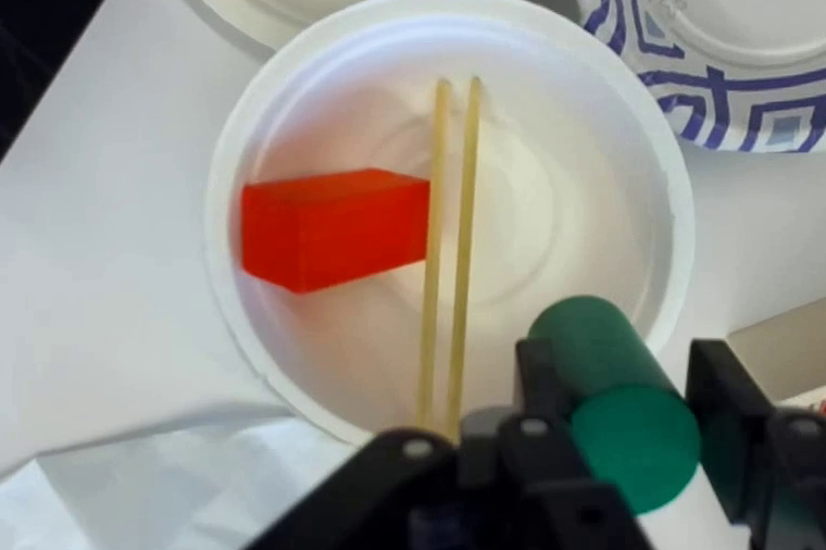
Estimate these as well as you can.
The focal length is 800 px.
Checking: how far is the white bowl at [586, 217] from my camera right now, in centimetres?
29.4
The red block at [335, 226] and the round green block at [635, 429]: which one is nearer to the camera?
round green block
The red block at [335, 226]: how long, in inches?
2.5
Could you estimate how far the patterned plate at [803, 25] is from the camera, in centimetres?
28.0
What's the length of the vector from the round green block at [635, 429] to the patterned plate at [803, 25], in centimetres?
19.0
